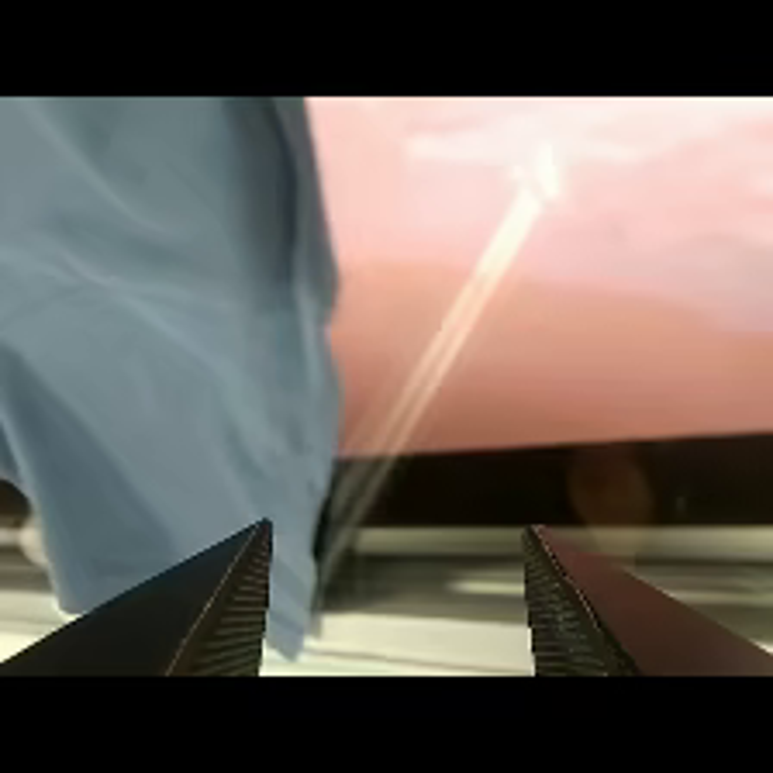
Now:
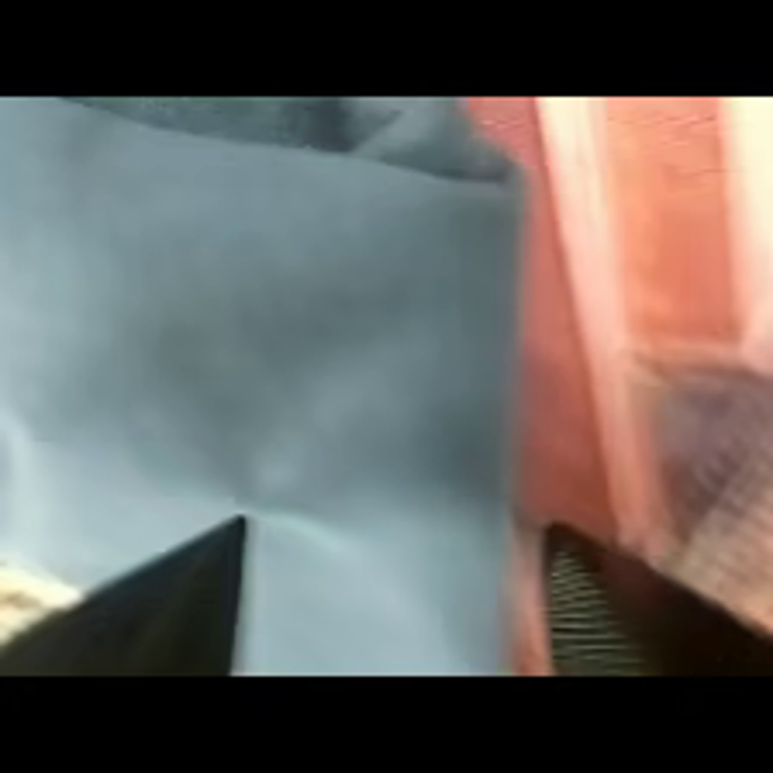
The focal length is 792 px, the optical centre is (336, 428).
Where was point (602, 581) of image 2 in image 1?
on the gripper
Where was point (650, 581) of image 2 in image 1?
on the gripper
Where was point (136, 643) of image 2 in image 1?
on the gripper
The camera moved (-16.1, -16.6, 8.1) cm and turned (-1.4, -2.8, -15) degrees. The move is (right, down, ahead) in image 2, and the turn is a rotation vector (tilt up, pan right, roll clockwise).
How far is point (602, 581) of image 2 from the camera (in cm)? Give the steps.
Match in image 1: it moves with the camera, so can't triangulate
Estimated depth ≈ 13.8 cm
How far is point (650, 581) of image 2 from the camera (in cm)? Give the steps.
Match in image 1: it moves with the camera, so can't triangulate
Estimated depth ≈ 13.1 cm
